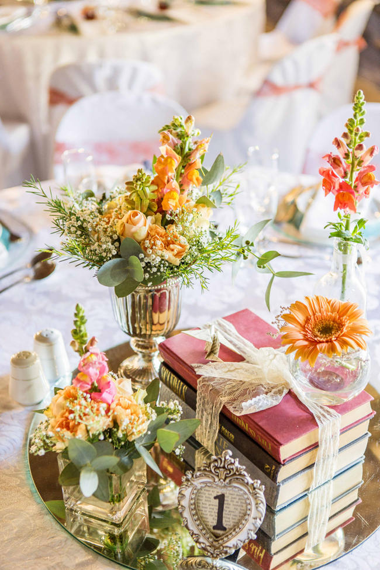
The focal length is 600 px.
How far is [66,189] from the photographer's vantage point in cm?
115

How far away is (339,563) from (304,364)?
28 centimetres

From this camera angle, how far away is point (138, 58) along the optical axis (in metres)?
3.36

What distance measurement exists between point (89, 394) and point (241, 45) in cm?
371

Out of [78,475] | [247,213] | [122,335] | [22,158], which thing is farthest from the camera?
[22,158]

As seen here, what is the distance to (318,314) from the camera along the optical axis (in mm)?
831

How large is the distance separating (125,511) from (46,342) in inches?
15.5

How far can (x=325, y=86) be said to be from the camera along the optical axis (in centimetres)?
370

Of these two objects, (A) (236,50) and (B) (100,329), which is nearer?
(B) (100,329)

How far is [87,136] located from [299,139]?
1479mm

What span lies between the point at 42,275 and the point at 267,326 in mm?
667

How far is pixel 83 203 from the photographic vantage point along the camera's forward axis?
1.11 meters

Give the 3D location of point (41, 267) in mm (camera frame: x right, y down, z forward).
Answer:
(-370, -44, 1488)

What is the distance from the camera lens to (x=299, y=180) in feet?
6.10

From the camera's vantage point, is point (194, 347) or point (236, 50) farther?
point (236, 50)

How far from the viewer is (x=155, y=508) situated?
892 millimetres

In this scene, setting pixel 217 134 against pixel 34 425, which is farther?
pixel 217 134

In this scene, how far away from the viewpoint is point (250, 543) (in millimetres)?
842

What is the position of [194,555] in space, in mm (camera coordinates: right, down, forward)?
(7, 373, 824)

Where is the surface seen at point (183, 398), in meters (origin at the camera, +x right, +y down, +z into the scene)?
(-0.01, 0.18, 0.97)

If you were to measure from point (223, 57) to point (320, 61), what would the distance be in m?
1.04

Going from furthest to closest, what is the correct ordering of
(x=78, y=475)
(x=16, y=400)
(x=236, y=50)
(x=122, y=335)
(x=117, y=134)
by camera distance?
(x=236, y=50) → (x=117, y=134) → (x=122, y=335) → (x=16, y=400) → (x=78, y=475)

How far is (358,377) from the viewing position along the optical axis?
860mm
